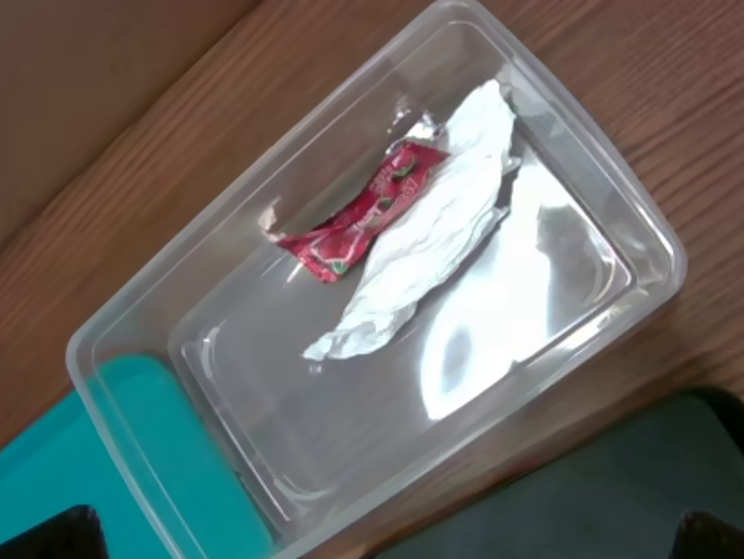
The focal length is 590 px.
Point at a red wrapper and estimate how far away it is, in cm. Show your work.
Location: (352, 216)
Edges: (300, 260), (444, 152)
Size in the image = √((444 − 300)² + (260 − 152)²) = 180 px
Physical size ≈ 12.1 cm
Distance from the camera = focal length × physical size ÷ size in the image = 590 × 12.1 ÷ 180 = 39.7 cm
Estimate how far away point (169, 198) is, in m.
0.467
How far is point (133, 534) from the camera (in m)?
0.472
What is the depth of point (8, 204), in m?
0.476
